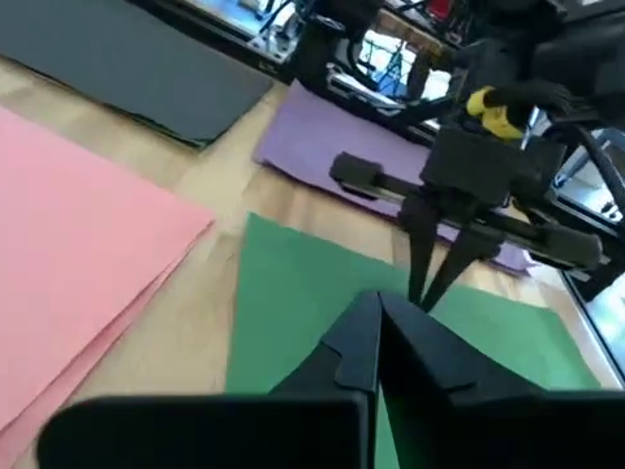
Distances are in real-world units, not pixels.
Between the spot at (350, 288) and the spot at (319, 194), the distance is eleven centimetres.
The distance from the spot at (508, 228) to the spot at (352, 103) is thirty-five centimetres.
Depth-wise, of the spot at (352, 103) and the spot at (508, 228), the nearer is the spot at (508, 228).
